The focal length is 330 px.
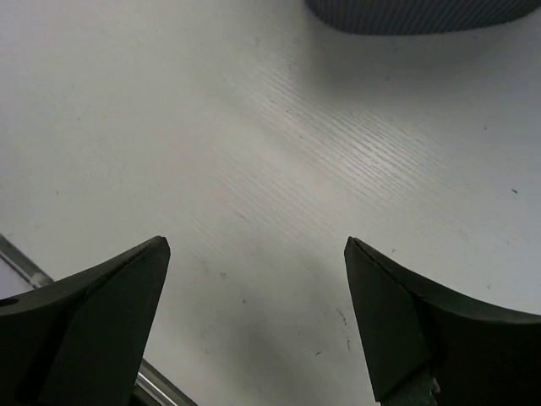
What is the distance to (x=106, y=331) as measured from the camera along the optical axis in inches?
3.77

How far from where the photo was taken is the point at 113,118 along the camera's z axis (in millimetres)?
287

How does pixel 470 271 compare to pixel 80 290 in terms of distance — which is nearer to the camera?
pixel 80 290

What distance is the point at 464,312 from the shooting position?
0.070m

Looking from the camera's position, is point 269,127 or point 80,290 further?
point 269,127

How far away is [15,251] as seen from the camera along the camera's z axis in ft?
1.004

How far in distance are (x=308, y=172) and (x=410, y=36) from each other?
0.421ft

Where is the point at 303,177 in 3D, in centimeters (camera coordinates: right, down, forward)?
(2.6, -2.5, 26.5)

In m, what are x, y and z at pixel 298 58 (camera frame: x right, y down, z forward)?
(0.022, -0.119, 0.262)

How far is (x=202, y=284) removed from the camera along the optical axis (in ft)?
0.919

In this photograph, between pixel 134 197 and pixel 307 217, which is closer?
pixel 307 217

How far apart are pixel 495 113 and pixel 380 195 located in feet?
0.337

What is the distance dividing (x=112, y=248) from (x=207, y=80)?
16.7cm

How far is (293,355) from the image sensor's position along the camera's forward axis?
271 mm

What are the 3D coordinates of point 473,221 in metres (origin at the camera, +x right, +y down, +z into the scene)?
(0.153, 0.010, 0.248)

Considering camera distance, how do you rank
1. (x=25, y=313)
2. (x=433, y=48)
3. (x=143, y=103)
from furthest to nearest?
(x=143, y=103)
(x=433, y=48)
(x=25, y=313)

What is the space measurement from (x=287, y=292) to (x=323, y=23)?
21.6 cm

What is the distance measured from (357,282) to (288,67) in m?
0.194

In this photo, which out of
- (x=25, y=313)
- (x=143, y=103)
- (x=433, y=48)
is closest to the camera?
(x=25, y=313)

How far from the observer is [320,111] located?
0.261 meters

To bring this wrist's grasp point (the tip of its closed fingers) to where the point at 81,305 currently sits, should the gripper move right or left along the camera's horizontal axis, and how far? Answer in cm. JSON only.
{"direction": "left", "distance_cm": 4.1}

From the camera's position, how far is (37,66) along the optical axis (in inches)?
11.63

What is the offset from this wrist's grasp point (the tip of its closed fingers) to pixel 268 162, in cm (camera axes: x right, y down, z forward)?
(0.4, -5.3, 11.9)

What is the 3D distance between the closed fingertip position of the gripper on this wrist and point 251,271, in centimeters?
12.9

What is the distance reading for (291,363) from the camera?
0.890 feet

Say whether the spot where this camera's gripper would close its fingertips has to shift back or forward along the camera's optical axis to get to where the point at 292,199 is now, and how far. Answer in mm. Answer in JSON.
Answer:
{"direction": "forward", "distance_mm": 117}

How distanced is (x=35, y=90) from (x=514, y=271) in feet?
1.404
